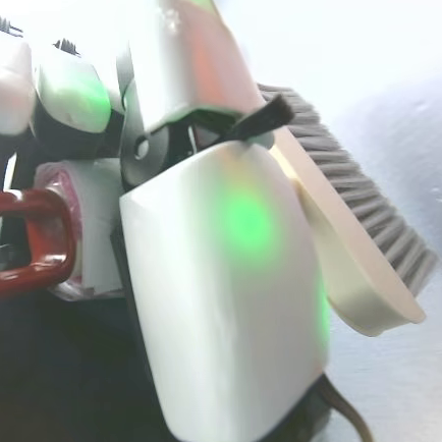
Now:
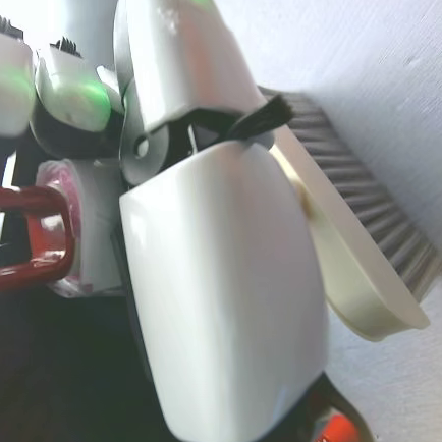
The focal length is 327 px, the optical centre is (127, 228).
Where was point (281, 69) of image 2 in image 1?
[322, 80]
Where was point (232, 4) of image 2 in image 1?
[290, 6]
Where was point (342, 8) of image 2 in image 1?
[387, 39]
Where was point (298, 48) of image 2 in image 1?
[341, 65]
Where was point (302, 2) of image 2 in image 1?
[354, 23]
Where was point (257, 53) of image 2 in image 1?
[303, 59]
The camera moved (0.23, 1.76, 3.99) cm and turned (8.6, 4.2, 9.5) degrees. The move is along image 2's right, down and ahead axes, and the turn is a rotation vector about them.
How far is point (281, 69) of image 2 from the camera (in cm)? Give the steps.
Same point in image 1: (322, 80)
Lens distortion: too large to triangulate
Depth ≈ 23.2 cm
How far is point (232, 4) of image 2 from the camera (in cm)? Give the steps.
Same point in image 1: (290, 6)
Lens distortion: too large to triangulate
Depth ≈ 24.6 cm
